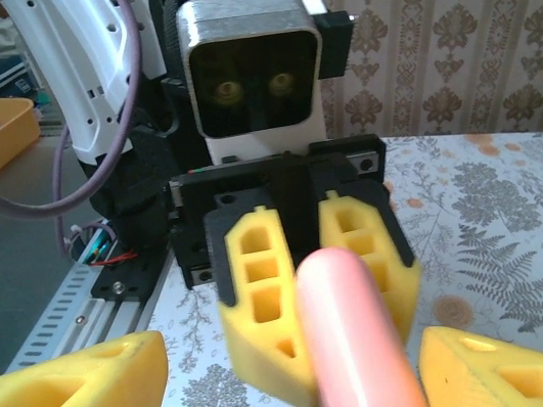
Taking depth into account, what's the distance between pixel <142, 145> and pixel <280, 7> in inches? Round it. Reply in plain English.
Straight-line distance, pixel <142, 145> to pixel <280, 7>: 8 inches.

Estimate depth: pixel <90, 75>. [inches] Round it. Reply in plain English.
The z-distance from the camera to pixel <90, 75> is 15 inches.

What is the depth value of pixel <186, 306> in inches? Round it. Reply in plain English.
From the lens, pixel <186, 306> is about 18 inches away.

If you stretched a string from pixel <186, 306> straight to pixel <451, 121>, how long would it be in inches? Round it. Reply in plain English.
From pixel <186, 306> to pixel <451, 121> it is 23 inches.

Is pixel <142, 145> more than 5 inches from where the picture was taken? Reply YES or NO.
YES.

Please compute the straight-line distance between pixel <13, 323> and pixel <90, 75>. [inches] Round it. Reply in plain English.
The estimated distance from pixel <90, 75> to pixel <13, 323> is 11 inches.

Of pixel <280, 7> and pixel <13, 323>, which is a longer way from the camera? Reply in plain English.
Between pixel <280, 7> and pixel <13, 323>, the more distant from the lens is pixel <13, 323>.

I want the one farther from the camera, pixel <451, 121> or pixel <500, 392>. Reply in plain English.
Of the pair pixel <451, 121> and pixel <500, 392>, the one farther out is pixel <451, 121>.

